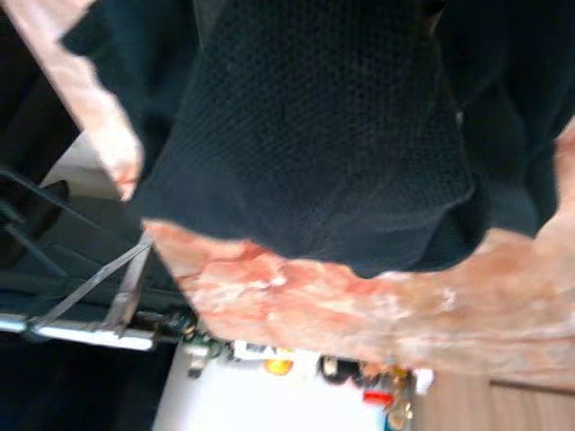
distance camera the point at (x=191, y=259)
A: 764 mm
B: 1538 mm
C: 380 mm
C

Can you tell how far the point at (x=221, y=65) is from the camera?
A: 79 mm
B: 38 mm
A

Depth estimate for the point at (x=187, y=289), please.
A: 1702 mm
B: 463 mm
C: 887 mm
D: 241 mm
B

Are the camera and the point at (x=289, y=173) separated by more than 210 mm?
A: No
B: Yes
A

For the log: distance between the point at (x=191, y=259) and the point at (x=221, y=65)?
A: 186 mm
B: 322 mm
B

